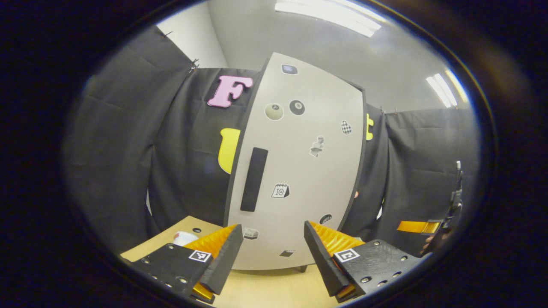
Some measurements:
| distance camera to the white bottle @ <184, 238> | 0.433m |
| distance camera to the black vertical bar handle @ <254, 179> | 0.392m |
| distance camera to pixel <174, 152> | 0.799m |
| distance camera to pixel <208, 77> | 0.886m |
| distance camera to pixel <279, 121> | 0.410m |
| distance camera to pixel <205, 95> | 0.878m |
